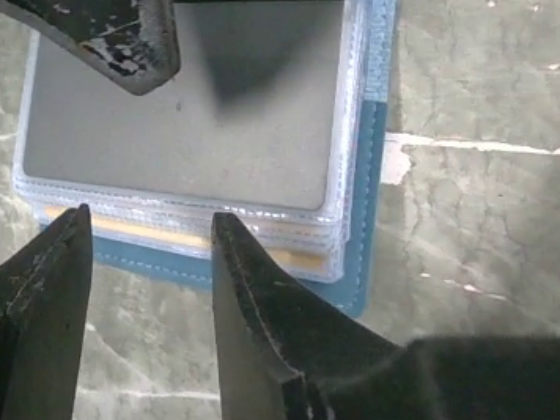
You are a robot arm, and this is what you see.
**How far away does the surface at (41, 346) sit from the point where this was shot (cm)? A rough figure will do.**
9 centimeters

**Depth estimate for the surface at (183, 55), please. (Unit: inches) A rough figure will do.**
7 inches

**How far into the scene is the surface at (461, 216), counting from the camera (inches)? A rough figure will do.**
7 inches

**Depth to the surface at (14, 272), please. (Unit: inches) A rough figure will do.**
4 inches

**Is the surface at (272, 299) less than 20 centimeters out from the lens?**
yes

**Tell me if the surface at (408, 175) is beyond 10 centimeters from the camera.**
yes

